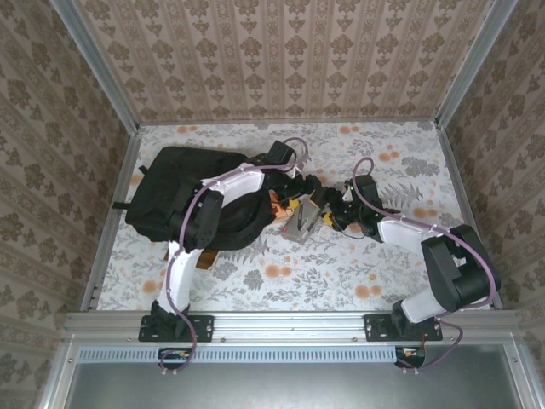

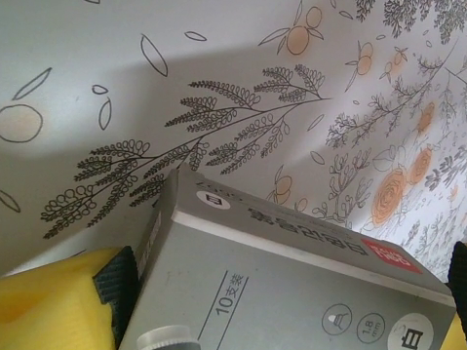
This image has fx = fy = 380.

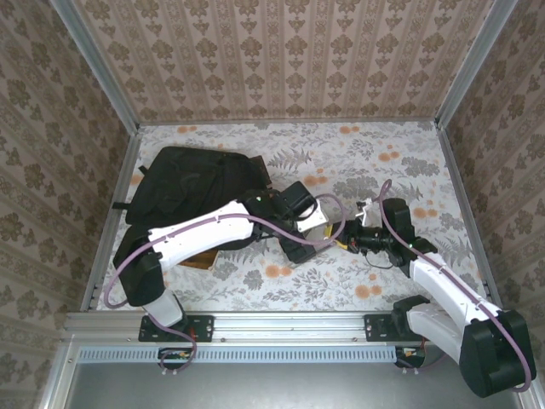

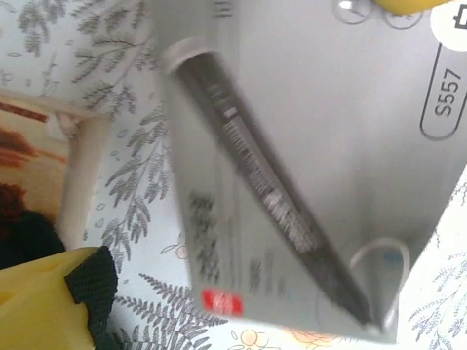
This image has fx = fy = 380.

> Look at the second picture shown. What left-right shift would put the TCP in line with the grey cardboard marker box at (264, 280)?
0.7 cm to the left
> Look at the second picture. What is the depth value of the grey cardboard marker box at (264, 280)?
about 9.2 cm
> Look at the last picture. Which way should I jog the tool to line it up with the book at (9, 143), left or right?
left
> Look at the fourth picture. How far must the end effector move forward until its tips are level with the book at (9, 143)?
about 11.4 cm
